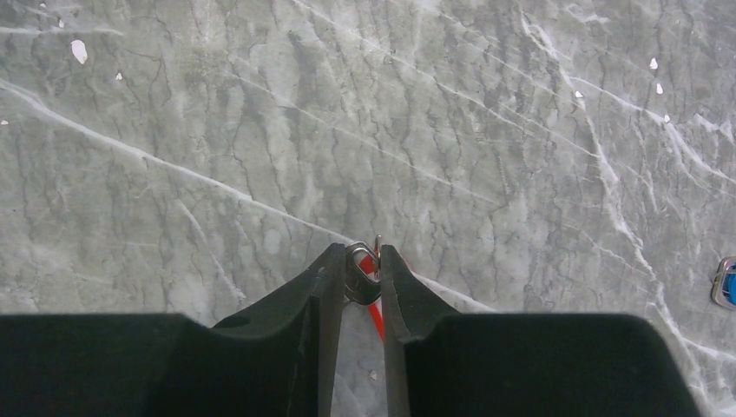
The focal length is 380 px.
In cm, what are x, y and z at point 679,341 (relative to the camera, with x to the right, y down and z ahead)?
(14.7, 6.5, 17.9)

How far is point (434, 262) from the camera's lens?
0.161 meters

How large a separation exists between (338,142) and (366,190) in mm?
23

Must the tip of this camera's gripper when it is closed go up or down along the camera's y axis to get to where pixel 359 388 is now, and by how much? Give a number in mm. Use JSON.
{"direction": "down", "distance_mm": 62}

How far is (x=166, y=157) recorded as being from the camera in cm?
14.4

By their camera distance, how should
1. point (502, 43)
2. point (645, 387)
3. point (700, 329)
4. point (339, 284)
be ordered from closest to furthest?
point (645, 387), point (339, 284), point (502, 43), point (700, 329)

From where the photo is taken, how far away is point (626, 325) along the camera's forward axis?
1.30 inches

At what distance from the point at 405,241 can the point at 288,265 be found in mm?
49

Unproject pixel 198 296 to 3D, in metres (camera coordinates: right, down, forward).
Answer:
(-0.072, 0.037, 0.153)

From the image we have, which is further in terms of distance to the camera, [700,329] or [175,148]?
[700,329]

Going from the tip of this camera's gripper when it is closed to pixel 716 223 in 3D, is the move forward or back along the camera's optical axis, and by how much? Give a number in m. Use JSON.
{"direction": "forward", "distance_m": 0.023}

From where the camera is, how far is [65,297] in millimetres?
148

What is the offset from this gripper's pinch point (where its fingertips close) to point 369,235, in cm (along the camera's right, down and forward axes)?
(0.3, -0.7, 0.7)

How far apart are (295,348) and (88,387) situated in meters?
0.036

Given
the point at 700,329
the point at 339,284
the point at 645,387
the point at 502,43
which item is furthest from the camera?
the point at 700,329

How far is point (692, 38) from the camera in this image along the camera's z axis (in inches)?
6.26

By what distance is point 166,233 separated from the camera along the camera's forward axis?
5.84 inches

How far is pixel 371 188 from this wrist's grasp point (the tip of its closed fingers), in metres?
0.027

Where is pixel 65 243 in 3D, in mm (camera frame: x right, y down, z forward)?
(-120, 14, 145)

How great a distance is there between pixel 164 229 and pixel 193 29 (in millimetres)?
77

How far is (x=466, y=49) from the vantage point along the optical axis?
0.150m

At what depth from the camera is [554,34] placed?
15.3cm

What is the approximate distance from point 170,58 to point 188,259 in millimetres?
77

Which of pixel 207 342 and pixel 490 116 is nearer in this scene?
pixel 207 342

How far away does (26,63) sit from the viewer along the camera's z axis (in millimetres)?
135

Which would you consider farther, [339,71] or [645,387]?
[339,71]

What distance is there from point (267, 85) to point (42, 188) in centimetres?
9.4
